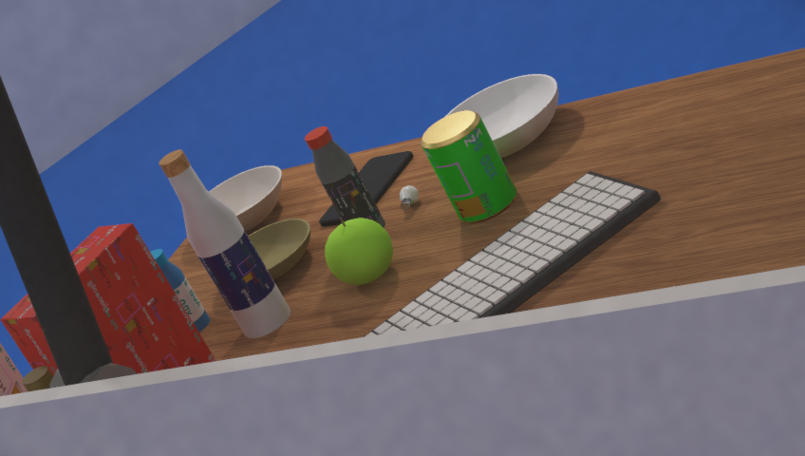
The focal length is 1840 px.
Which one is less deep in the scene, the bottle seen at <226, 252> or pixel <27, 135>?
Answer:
bottle seen at <226, 252>
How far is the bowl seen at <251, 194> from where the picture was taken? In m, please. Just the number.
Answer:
2.45
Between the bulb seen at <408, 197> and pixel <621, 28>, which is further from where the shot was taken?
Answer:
pixel <621, 28>
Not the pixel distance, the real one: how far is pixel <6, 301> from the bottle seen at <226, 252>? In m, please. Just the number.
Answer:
2.98
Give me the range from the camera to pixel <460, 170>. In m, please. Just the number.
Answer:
2.06
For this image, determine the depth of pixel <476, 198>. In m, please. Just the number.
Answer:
2.07
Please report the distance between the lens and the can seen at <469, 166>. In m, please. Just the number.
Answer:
2.05
